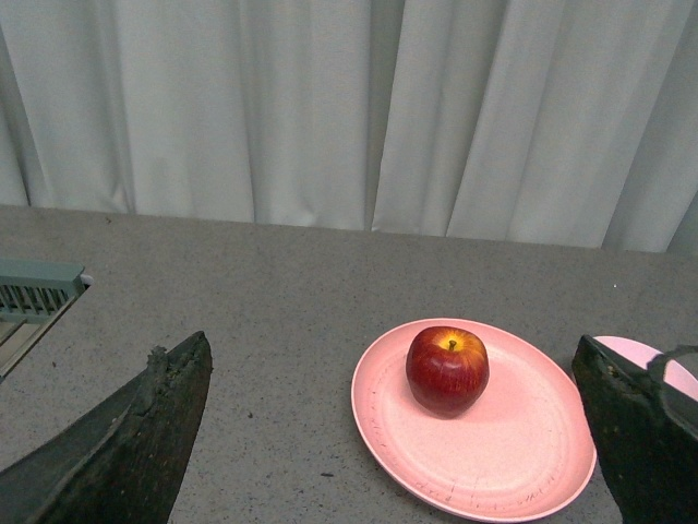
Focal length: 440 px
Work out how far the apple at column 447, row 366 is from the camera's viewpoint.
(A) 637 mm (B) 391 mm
(B)
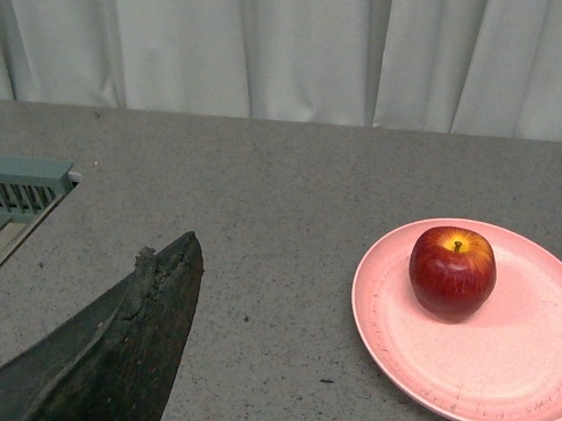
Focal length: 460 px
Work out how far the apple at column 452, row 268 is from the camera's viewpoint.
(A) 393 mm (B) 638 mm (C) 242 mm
(A)
